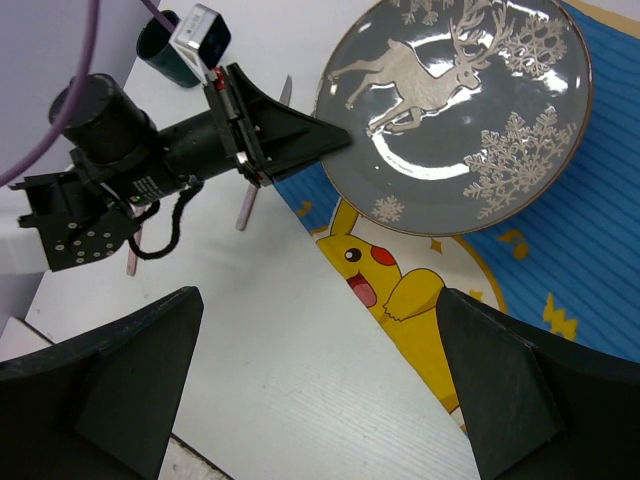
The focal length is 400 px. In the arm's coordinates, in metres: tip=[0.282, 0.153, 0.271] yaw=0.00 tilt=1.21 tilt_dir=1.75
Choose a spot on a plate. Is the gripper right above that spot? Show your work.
Plate: at (460, 110)
Going straight down, the gripper lands at: (444, 337)
Gap right in the image ≈ 0.049 m
Gap up in the image ≈ 0.172 m
Image right, in the arm's axes = (cos(yaw), sin(yaw)) = (cos(0.00), sin(0.00)) = (1.000, 0.000)
Image up, in the arm's axes = (-sin(yaw), cos(yaw)) = (0.000, 1.000)
Move = gap right · image right + gap up · image up = 0.049 · (1.000, 0.000) + 0.172 · (0.000, 1.000) = (0.049, 0.172) m
New position = tip + move = (0.282, 0.153) + (0.049, 0.172) = (0.331, 0.325) m
Length of the move = √(0.049² + 0.172²) = 0.179 m
Lined up (within 0.02 m)? 0.179 ≥ 0.02, so no
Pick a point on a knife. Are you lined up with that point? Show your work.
Knife: at (247, 208)
Going straight down, the gripper lands at: (444, 337)
Gap right in the image ≈ -0.239 m
Gap up in the image ≈ 0.178 m
Image right, in the arm's axes = (cos(yaw), sin(yaw)) = (cos(0.00), sin(0.00)) = (1.000, 0.000)
Image up, in the arm's axes = (-sin(yaw), cos(yaw)) = (0.000, 1.000)
Move = gap right · image right + gap up · image up = -0.239 · (1.000, 0.000) + 0.178 · (0.000, 1.000) = (-0.239, 0.178) m
New position = tip + move = (0.282, 0.153) + (-0.239, 0.178) = (0.043, 0.331) m
Length of the move = √((-0.239)² + 0.178²) = 0.298 m
Lined up (within 0.02 m)? 0.298 ≥ 0.02, so no
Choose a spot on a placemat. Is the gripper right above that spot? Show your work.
Placemat: at (560, 280)
Going straight down, the gripper lands at: (444, 337)
Gap right in the image ≈ 0.105 m
Gap up in the image ≈ 0.045 m
Image right, in the arm's axes = (cos(yaw), sin(yaw)) = (cos(0.00), sin(0.00)) = (1.000, 0.000)
Image up, in the arm's axes = (-sin(yaw), cos(yaw)) = (0.000, 1.000)
Move = gap right · image right + gap up · image up = 0.105 · (1.000, 0.000) + 0.045 · (0.000, 1.000) = (0.105, 0.045) m
New position = tip + move = (0.282, 0.153) + (0.105, 0.045) = (0.387, 0.198) m
Length of the move = √(0.105² + 0.045²) = 0.114 m
Lined up (within 0.02 m)? 0.114 ≥ 0.02, so no
